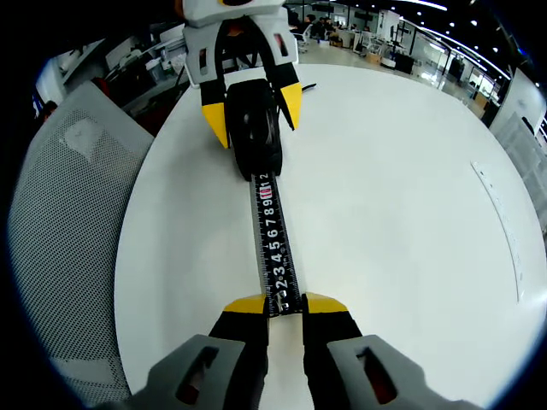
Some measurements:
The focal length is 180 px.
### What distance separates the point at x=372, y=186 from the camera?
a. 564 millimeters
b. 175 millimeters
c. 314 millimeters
b. 175 millimeters

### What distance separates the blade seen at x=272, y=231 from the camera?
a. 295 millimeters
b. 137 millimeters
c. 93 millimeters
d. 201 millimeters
b. 137 millimeters

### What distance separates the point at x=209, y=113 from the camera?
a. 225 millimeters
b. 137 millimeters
b. 137 millimeters

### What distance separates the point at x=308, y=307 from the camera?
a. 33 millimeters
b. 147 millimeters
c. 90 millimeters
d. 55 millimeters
c. 90 millimeters

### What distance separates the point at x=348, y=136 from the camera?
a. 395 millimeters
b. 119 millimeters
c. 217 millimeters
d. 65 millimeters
c. 217 millimeters

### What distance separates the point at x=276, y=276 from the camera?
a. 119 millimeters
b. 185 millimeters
a. 119 millimeters

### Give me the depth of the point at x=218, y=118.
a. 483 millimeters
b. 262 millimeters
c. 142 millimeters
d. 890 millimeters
c. 142 millimeters

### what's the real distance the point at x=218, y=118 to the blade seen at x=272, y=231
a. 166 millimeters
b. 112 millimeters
b. 112 millimeters

